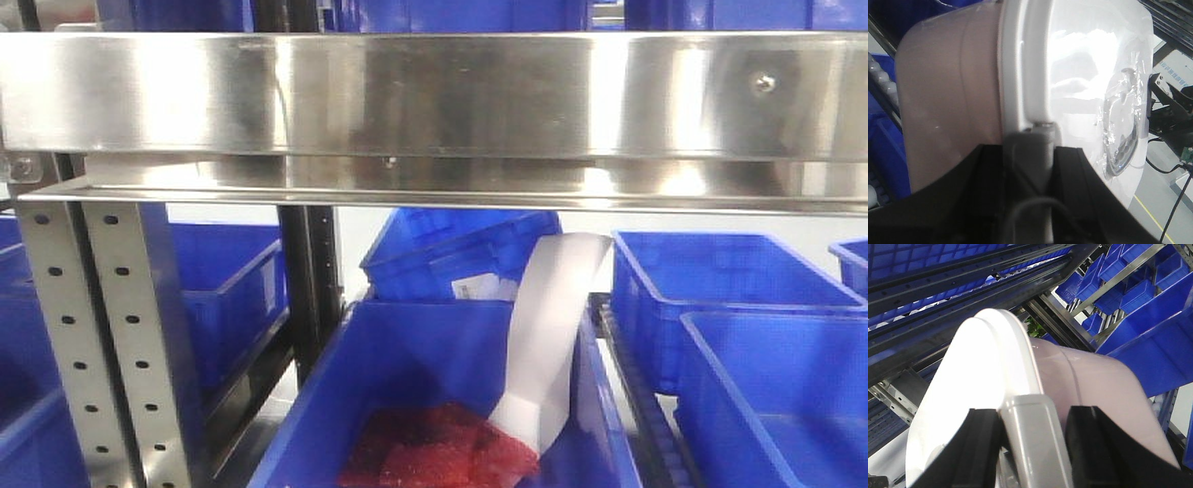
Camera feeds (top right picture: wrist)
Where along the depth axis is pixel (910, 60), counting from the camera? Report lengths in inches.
Approx. 5.2 in.
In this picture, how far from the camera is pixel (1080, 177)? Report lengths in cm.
Approx. 8.9 cm.
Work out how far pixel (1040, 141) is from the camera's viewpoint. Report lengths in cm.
Approx. 10.1 cm.
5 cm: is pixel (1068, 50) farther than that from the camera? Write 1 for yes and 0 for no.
1
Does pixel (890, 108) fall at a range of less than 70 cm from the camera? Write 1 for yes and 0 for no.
1
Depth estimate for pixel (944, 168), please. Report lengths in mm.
Approx. 138 mm.
